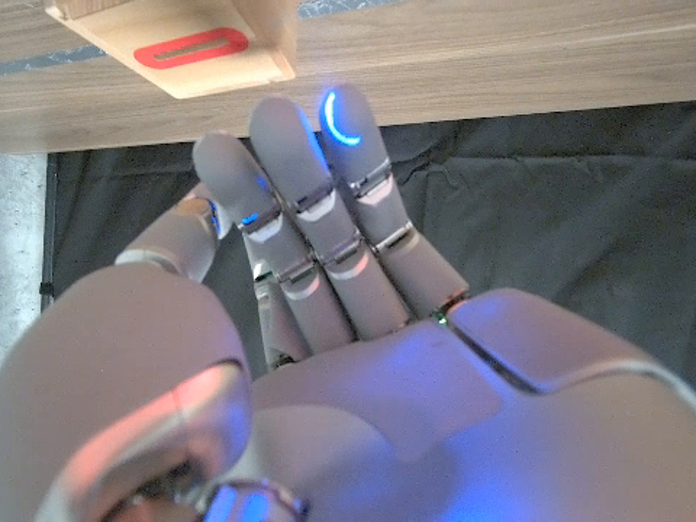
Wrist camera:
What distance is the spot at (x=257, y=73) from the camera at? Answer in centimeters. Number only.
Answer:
19.1
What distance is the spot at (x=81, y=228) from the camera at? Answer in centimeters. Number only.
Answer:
60.9
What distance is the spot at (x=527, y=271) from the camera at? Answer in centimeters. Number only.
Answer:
55.9
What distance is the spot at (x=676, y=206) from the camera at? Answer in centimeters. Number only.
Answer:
55.1
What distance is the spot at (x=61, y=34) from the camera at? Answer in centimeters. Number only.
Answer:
26.2
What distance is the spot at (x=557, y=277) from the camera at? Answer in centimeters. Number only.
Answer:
55.9
